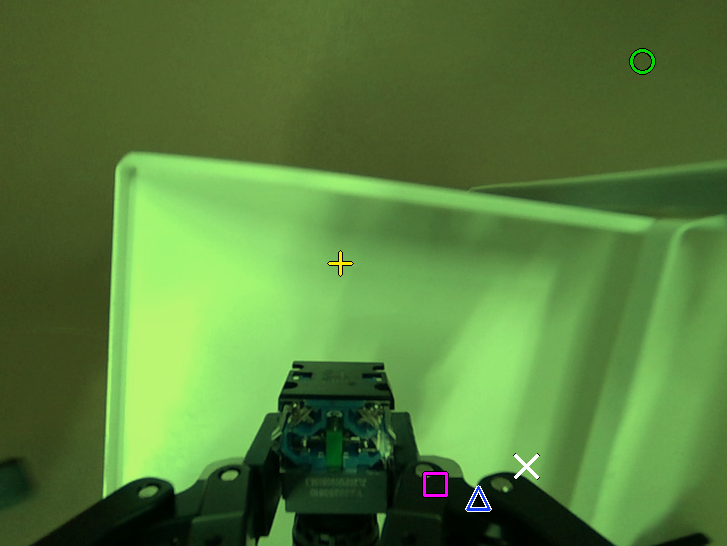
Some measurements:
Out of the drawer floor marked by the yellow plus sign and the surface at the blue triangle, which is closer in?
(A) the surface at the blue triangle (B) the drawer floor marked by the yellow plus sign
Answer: A
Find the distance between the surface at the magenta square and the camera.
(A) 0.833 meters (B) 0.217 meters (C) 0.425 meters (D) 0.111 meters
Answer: D
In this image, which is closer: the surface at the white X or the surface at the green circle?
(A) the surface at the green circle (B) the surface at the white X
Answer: B
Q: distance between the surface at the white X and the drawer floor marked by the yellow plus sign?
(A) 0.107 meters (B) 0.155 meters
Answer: A
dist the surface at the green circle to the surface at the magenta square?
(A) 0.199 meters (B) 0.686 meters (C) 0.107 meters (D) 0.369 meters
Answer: D
